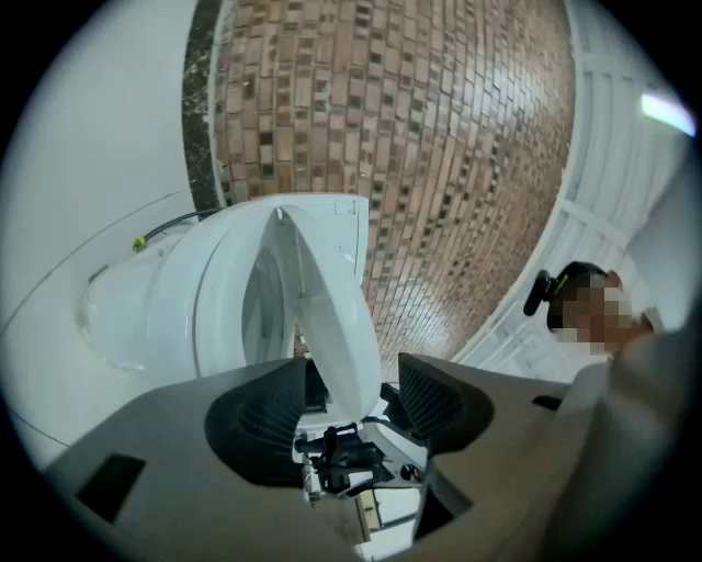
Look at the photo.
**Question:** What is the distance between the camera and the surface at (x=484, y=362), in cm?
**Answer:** 185.6 cm

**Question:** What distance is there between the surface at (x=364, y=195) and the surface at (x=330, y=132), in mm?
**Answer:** 276 mm

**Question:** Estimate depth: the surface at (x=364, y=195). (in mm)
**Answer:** 641 mm

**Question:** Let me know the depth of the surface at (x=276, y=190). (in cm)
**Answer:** 55.8 cm

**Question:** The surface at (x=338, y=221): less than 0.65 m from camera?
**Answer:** Yes

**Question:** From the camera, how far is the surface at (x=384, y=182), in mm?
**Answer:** 621 mm

